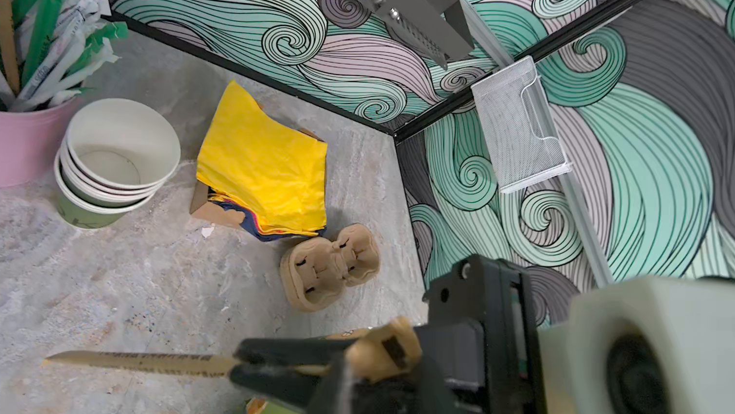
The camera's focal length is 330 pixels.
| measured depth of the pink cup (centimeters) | 31.5 |
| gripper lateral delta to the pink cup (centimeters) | 35.5 left |
